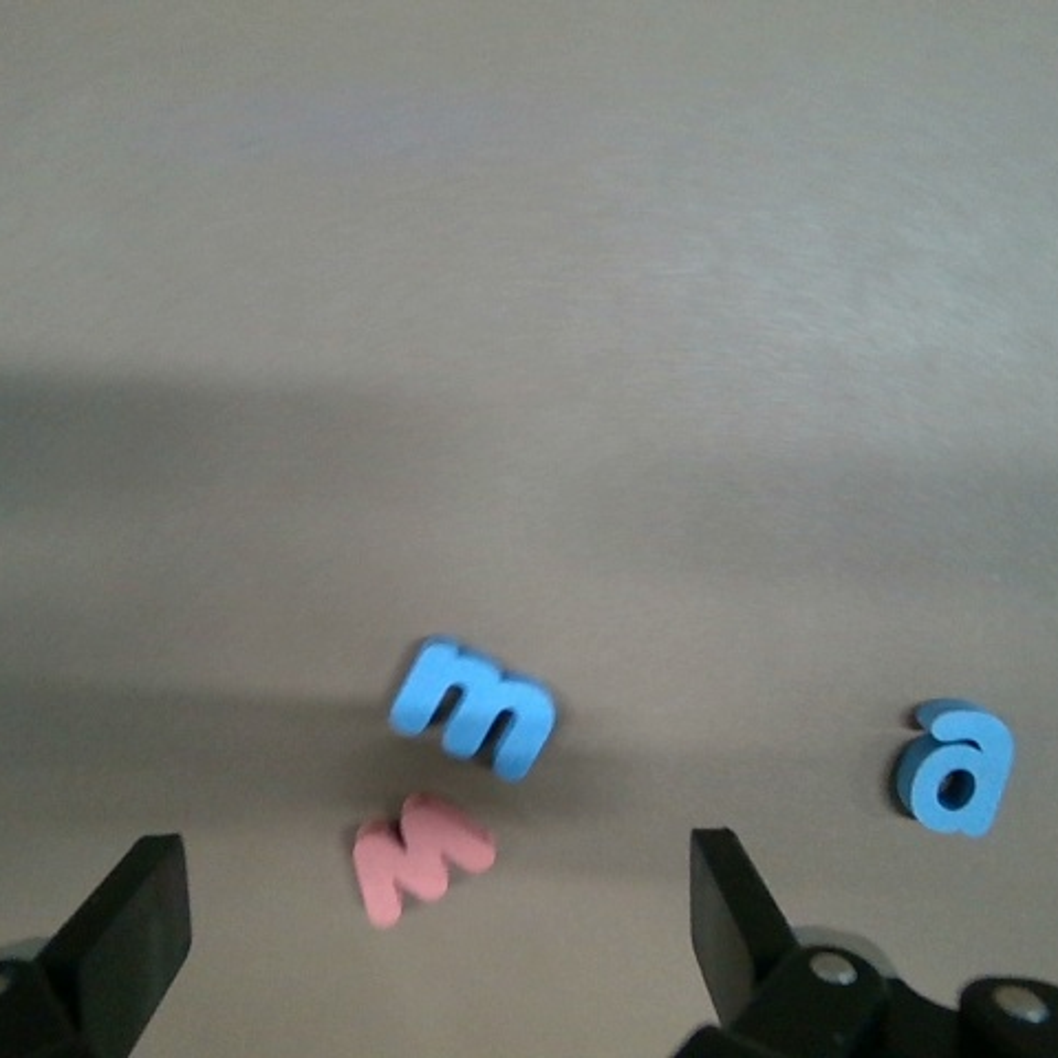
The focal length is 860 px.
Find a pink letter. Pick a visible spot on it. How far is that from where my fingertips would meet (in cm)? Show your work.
Where the fingertips would meet: at (440, 843), depth ≈ 16.4 cm
Pink letter: at (419, 856), depth ≈ 21.1 cm
Ahead = object depth − fingertip depth = 21.1 − 16.4 = 4.7 cm
Right of the fingertips ≈ -0.8 cm
Down from the fingertips ≈ 2.1 cm
Distance = √(ahead² + right² + down²) = √(4.7² + (-0.8)² + 2.1²) = 5.2 cm
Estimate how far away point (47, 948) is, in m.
0.114
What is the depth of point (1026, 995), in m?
0.095
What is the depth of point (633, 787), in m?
0.218
